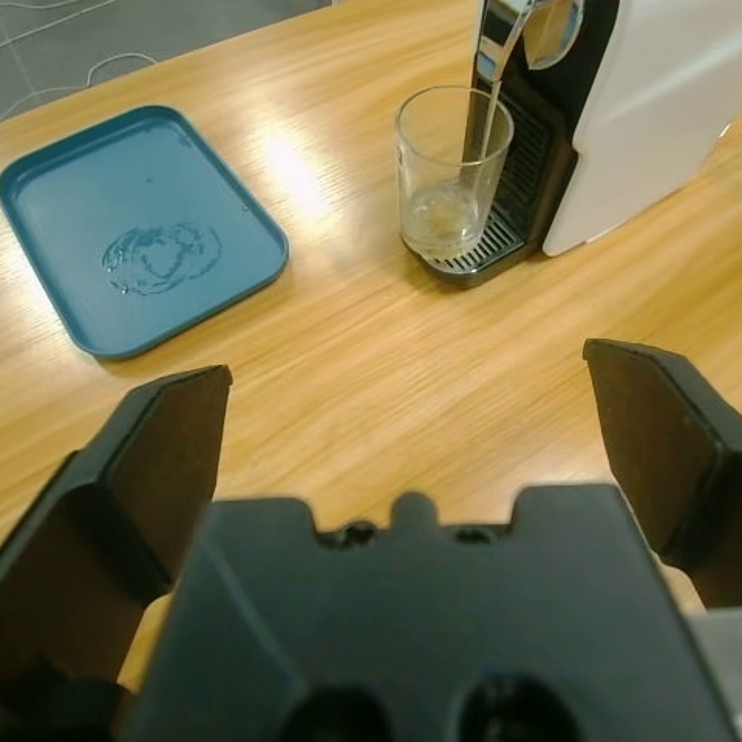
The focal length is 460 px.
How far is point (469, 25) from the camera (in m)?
0.512
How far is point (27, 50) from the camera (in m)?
1.659
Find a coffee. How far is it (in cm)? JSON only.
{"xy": [442, 229], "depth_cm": 32.0}
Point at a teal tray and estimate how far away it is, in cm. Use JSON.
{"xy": [141, 224], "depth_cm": 37.8}
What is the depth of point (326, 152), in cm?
42.2
